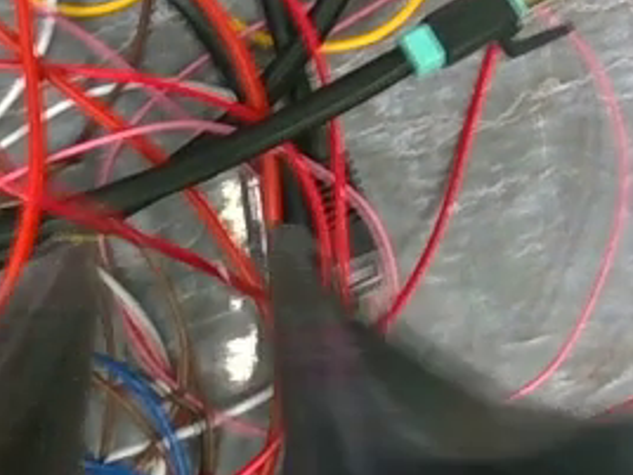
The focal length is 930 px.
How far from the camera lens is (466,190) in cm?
21.0

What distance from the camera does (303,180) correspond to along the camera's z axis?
18.1 cm

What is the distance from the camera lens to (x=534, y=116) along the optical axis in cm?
21.1

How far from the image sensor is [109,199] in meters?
0.167

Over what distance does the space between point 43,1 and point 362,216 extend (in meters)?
0.079

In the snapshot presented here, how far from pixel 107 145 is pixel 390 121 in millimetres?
63

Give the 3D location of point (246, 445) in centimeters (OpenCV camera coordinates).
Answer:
(-1.5, 4.3, 20.2)

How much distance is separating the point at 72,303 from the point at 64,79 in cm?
7.2

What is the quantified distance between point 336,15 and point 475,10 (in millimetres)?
29

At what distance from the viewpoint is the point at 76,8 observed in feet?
0.592

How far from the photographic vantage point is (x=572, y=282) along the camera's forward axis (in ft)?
0.720

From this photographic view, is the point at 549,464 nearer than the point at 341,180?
Yes

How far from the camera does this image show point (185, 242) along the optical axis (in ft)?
0.636

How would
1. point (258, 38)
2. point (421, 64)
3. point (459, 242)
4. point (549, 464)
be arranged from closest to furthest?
point (549, 464) → point (421, 64) → point (258, 38) → point (459, 242)

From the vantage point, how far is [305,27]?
0.182 m

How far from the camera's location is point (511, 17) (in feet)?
0.543

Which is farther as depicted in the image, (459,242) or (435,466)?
(459,242)

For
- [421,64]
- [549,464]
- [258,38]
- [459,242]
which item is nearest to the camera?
[549,464]

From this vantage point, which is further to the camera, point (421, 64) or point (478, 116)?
point (478, 116)

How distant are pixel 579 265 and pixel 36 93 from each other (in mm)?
128

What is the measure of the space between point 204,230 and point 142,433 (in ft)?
0.144

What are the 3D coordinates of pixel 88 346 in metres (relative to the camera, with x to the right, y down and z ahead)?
(-0.025, 0.012, 0.100)

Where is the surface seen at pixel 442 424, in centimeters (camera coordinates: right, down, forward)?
(1.0, 1.4, 7.6)
